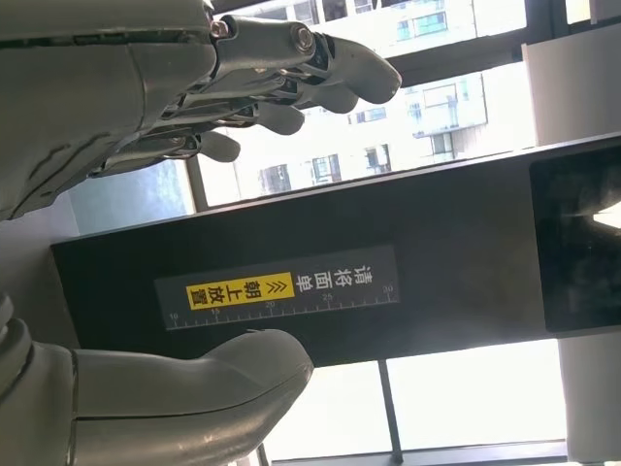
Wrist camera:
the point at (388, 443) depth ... 1389 mm.
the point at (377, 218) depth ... 305 mm.
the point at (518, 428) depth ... 1366 mm.
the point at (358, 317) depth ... 319 mm.
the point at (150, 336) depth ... 334 mm.
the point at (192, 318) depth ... 329 mm.
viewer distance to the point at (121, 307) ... 332 mm.
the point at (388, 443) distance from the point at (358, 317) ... 1257 mm.
